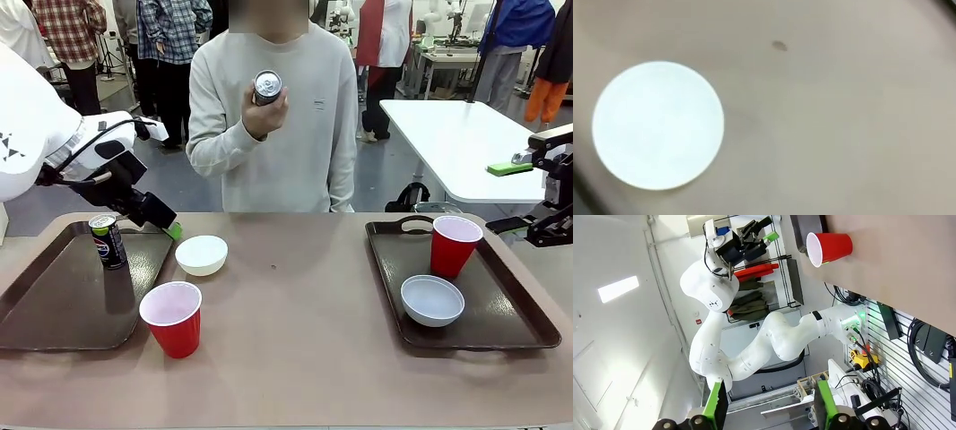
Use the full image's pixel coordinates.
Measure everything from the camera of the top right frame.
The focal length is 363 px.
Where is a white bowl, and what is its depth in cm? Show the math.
Pixel: (658, 125)
Endpoints: (592, 125), (724, 125)
Size in the image = 724 − 592 = 132 px
Actual size ≈ 11.2 cm
Depth = focal length × actual size ÷ size in the image = 363 × 11.2 ÷ 132 = 30.8 cm
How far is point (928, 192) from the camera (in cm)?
35.3
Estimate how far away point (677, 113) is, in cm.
30.6
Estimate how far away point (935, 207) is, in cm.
34.9
